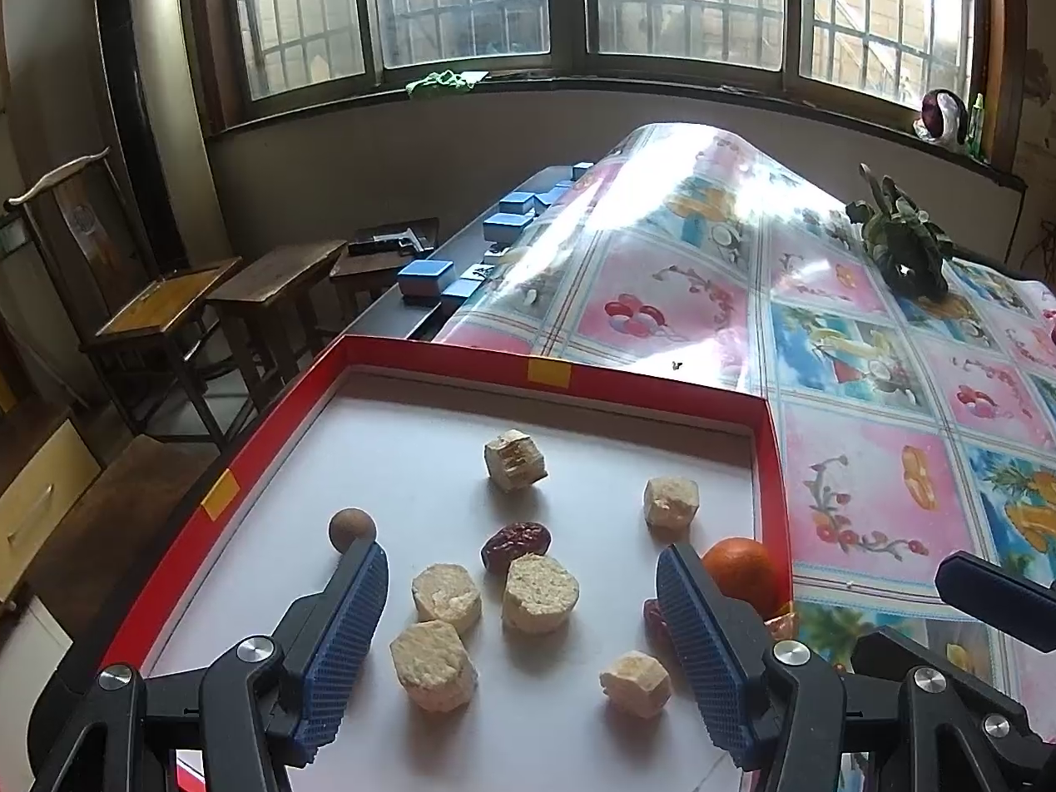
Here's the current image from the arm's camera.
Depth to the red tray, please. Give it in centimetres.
29.2 cm
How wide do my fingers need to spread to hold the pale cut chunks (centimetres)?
2.9 cm
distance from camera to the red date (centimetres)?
21.0 cm
